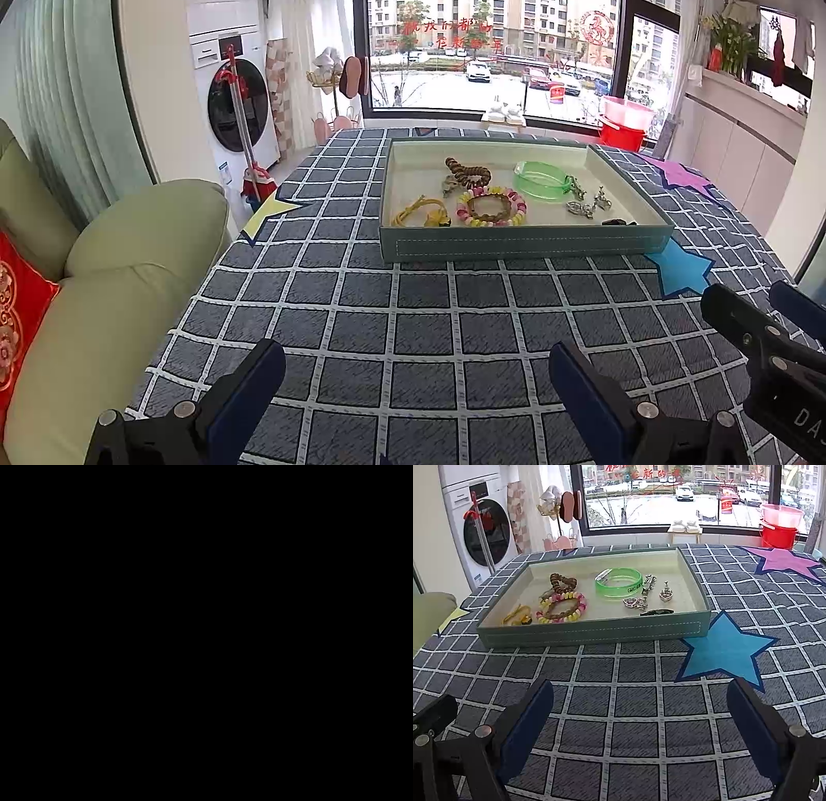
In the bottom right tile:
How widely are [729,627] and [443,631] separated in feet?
1.49

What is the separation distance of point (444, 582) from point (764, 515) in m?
2.19

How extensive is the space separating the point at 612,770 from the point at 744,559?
0.45 m

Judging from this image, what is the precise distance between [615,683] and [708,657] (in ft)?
0.33

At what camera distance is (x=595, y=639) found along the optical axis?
27.5cm

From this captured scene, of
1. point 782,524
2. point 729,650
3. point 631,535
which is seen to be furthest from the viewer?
point 631,535

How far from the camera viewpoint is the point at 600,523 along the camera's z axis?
6.826 feet

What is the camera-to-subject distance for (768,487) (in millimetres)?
1524

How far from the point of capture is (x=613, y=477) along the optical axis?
179.2 centimetres

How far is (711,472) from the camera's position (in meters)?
1.59

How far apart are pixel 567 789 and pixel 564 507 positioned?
183.1cm

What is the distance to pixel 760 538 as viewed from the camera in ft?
5.74

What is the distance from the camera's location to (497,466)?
134.1 cm

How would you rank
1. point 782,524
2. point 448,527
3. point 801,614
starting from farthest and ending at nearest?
1. point 782,524
2. point 448,527
3. point 801,614

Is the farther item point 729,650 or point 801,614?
point 801,614

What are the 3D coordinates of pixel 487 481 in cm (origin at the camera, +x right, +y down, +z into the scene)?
(-98.9, -106.2, 130.1)

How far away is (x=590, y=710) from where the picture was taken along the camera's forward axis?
0.690 ft

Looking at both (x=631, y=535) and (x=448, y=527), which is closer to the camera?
(x=448, y=527)

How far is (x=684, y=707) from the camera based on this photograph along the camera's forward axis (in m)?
0.20

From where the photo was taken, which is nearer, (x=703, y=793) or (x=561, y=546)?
(x=703, y=793)

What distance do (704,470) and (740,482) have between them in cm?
33.6

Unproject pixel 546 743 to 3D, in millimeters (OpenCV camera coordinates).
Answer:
(-64, 95, 186)

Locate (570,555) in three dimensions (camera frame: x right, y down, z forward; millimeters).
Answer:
(-117, -179, 534)
